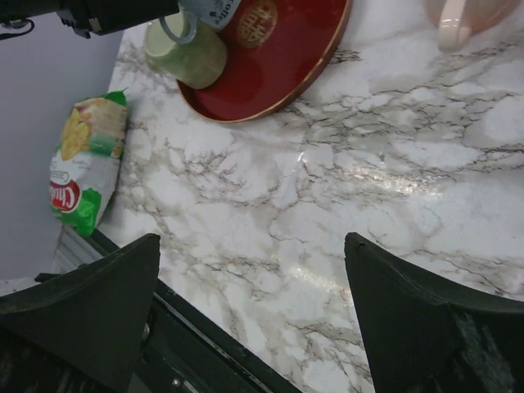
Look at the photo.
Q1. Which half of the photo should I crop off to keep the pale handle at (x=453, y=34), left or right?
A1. left

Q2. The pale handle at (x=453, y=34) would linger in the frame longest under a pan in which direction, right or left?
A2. right

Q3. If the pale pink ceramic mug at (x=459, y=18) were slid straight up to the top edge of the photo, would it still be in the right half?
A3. yes

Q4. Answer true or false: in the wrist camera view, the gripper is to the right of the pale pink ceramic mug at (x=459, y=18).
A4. false

